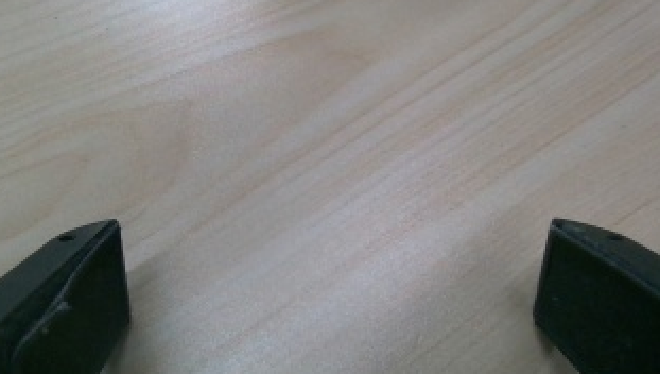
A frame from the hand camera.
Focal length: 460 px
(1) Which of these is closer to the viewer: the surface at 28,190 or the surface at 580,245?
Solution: The surface at 580,245
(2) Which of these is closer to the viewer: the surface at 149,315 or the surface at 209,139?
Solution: The surface at 149,315
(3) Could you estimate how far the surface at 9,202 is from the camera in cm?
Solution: 10.7 centimeters
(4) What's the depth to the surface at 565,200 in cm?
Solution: 12.3 centimeters
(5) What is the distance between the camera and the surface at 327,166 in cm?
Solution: 12.1 centimeters
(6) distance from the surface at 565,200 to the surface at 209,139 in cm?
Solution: 9.3 centimeters
